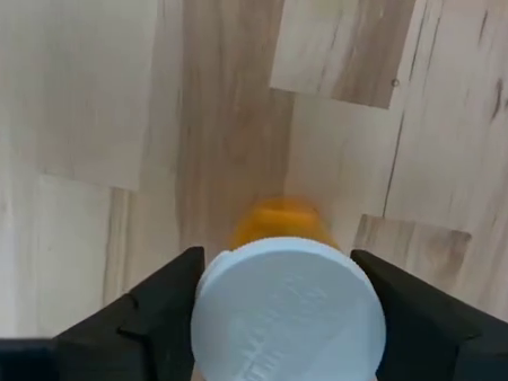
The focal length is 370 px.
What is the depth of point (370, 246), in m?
0.14
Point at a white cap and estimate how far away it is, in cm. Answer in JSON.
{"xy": [288, 317], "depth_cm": 8.1}
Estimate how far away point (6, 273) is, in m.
0.16
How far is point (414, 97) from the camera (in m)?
0.13
